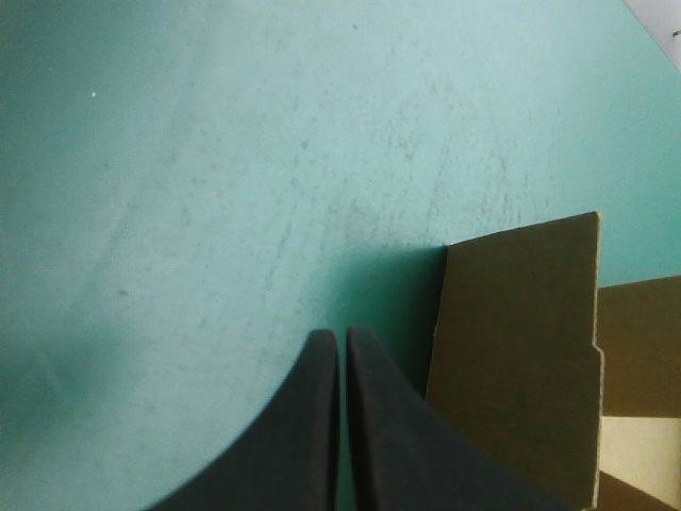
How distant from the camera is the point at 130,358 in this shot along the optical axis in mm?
207

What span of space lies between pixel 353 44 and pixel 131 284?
180mm

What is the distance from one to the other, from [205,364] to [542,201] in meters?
0.271

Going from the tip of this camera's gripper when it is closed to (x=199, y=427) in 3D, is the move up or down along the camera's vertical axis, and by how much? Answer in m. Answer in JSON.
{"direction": "down", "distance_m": 0.050}

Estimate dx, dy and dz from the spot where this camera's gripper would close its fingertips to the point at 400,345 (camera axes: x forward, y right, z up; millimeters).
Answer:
(167, 33, -32)

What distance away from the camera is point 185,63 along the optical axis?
0.782 feet

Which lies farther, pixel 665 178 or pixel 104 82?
pixel 665 178

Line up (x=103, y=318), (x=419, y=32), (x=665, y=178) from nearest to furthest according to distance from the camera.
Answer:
(x=103, y=318) < (x=419, y=32) < (x=665, y=178)

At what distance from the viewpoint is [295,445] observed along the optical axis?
73 millimetres

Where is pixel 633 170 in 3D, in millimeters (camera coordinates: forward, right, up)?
(473, 264, 52)

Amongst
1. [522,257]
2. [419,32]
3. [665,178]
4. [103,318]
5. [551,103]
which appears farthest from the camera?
[665,178]

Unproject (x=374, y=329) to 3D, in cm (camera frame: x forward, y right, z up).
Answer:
(27.8, 2.0, -5.3)

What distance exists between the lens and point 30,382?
0.614 ft

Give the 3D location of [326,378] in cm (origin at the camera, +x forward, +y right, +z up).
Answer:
(9.3, -0.2, -2.6)

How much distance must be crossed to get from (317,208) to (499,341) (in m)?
0.110

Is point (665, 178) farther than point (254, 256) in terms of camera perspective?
Yes

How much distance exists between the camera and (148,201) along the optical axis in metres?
0.220

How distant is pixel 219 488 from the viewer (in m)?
0.063

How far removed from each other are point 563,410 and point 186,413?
5.93 inches

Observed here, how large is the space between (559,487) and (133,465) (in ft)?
0.527

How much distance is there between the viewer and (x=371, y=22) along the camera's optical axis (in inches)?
12.22

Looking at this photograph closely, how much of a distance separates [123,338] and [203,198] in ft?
0.220

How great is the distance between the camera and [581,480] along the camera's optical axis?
192mm

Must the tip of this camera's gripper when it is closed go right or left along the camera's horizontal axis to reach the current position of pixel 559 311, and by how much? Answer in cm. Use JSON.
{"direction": "right", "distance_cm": 9.4}

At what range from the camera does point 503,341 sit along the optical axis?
0.251m

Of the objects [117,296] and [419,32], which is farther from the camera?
[419,32]

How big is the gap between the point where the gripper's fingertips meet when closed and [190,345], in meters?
0.120
